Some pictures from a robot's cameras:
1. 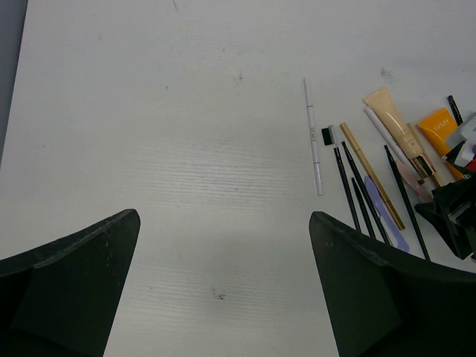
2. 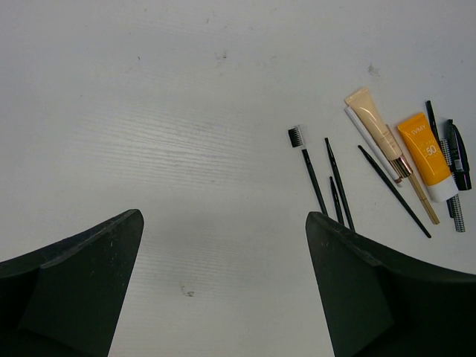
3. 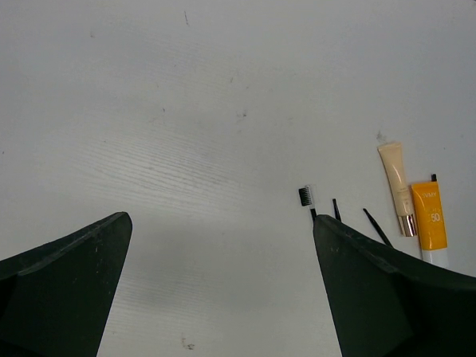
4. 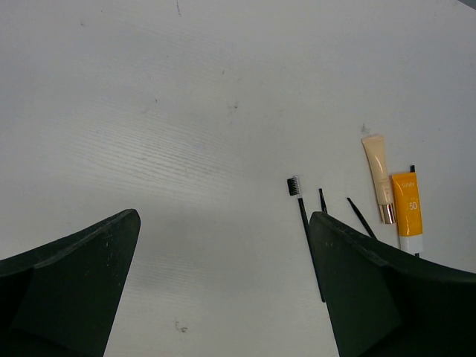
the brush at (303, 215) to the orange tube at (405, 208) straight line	15.5cm
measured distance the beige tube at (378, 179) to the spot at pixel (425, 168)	9.4cm
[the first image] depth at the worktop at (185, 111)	36.7cm
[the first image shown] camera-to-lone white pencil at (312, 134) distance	36.6cm
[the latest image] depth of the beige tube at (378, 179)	40.8cm
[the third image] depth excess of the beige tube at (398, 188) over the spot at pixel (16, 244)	11.1cm
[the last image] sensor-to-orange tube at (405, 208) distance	40.9cm
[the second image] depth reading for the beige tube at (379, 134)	35.7cm
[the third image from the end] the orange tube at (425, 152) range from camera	36.6cm
